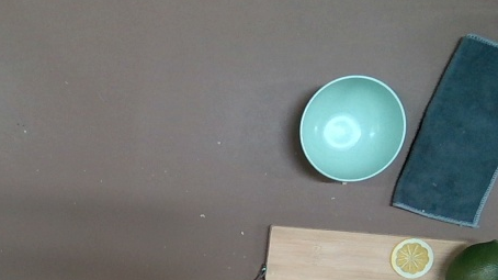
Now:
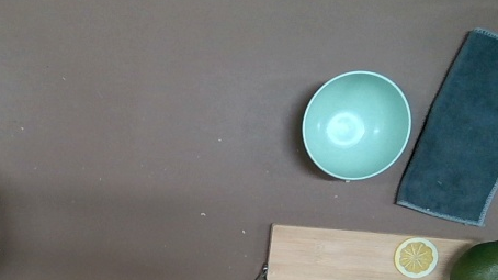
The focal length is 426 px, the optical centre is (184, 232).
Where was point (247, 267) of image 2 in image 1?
[246, 268]
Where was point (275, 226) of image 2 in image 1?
[274, 227]
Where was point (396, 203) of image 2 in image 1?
[392, 205]
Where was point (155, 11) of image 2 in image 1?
[155, 17]
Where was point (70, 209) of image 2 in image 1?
[72, 210]
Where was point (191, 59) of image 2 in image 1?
[191, 64]
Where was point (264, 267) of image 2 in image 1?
[263, 268]
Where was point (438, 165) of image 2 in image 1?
[433, 167]
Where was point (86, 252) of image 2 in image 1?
[87, 253]
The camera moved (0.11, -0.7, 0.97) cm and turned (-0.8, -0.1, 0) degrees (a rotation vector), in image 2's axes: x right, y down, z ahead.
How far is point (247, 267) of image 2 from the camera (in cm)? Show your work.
Match in image 1: (246, 268)
Lens distortion: small
Corrected for the turn = (246, 268) rotated by (0.8, 0.1, 0) degrees = (247, 262)
Parallax in y = 262 - 267 = -5 px, too small to triangulate
Depth by eye ≈ 62.7 cm
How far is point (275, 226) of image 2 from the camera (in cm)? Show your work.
Match in image 1: (274, 227)
Lens distortion: small
Corrected for the turn = (274, 227) rotated by (0.8, 0.1, 0) degrees = (275, 221)
Parallax in y = 221 - 226 = -5 px, too small to triangulate
Depth by eye ≈ 60.1 cm
